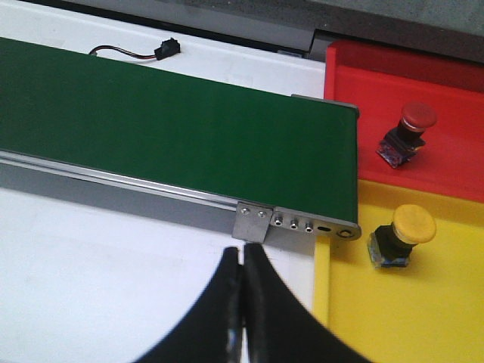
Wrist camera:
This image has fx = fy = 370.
Q1. Coming at the yellow button located at <414, 223> from the side opposite the gripper: is that from the left or right in the image?
A1. right

Q2. To move the yellow button located at <414, 223> away from the middle of the image, do I slide it left or right?
A2. right

